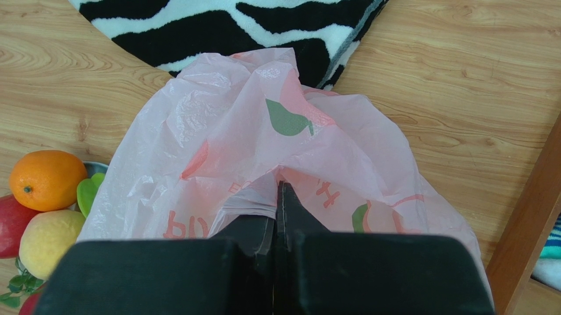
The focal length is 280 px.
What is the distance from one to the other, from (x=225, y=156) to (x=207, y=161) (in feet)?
0.034

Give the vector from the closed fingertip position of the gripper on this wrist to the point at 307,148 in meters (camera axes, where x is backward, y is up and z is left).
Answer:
(-0.009, 0.022, -0.018)

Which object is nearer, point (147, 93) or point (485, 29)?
point (485, 29)

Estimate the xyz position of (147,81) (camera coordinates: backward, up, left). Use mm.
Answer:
(-386, 104, 178)

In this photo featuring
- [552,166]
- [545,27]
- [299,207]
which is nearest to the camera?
[299,207]

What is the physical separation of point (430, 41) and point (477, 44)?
0.168 ft

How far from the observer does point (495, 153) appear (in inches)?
12.34

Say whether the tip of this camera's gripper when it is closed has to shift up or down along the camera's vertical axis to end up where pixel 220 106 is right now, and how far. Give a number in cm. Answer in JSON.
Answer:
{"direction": "up", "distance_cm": 5.1}

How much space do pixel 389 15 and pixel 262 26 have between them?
0.511 ft

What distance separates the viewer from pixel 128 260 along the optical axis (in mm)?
32

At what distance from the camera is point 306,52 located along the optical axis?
0.324m

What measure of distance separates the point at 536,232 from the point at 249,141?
29.3 cm

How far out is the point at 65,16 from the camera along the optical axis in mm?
414

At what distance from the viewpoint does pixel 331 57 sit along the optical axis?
0.309 m

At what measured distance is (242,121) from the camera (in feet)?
0.546

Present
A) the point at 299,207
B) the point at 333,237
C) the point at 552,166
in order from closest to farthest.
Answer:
the point at 333,237, the point at 299,207, the point at 552,166

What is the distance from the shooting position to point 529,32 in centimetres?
31.6

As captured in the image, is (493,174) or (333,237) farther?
(493,174)

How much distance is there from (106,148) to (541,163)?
0.526 m

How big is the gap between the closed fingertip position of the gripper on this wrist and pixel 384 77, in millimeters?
254

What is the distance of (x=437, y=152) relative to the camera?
32.3 centimetres

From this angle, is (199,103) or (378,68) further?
(378,68)

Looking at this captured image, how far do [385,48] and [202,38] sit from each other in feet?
0.718

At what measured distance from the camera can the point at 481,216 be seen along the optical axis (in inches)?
12.26

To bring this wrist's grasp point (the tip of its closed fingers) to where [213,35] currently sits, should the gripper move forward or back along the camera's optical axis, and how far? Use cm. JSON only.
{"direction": "forward", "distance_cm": 17.9}

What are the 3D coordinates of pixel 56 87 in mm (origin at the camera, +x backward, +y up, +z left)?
(-409, 101, 322)

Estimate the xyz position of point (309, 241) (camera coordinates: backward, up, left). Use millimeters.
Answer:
(-34, -10, -4)
